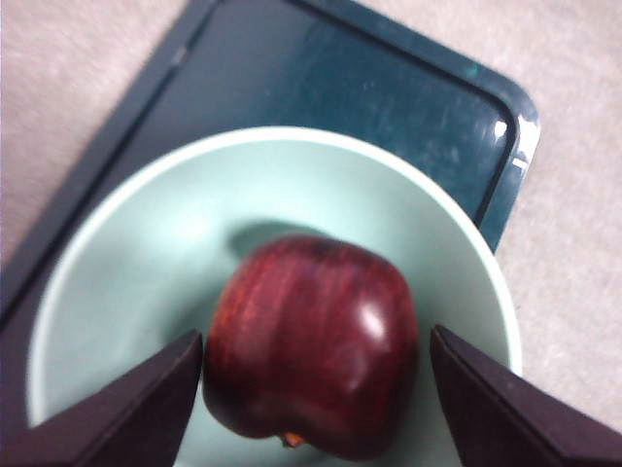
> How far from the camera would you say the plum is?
10.4 cm
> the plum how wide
5.4 cm
